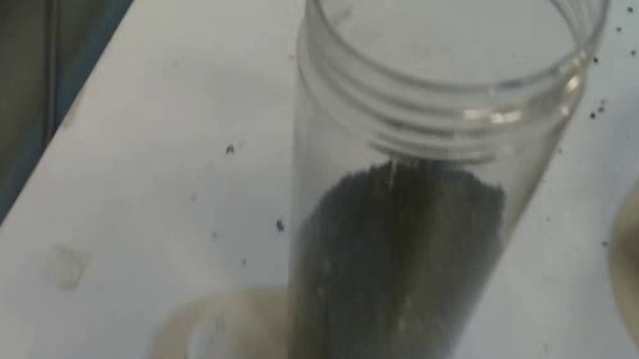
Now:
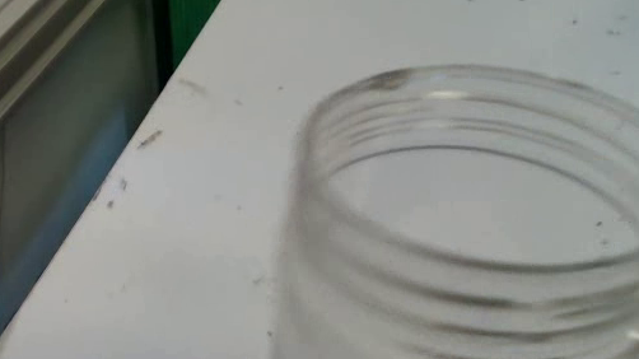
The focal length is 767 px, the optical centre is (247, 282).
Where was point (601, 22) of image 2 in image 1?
out of view
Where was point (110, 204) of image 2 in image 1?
out of view
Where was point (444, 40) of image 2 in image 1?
out of view
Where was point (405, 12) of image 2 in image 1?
out of view
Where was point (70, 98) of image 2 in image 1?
out of view
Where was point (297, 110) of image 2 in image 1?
out of view
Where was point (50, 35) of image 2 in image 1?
out of view
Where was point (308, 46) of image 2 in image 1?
out of view
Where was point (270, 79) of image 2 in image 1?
out of view
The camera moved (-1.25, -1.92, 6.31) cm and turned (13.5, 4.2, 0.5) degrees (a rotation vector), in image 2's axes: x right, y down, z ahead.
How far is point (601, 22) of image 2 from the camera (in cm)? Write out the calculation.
In image 1: out of view, so can't triangulate
Estimated depth ≈ 51.0 cm
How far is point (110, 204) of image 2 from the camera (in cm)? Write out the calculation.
In image 1: out of view, so can't triangulate
Estimated depth ≈ 38.4 cm
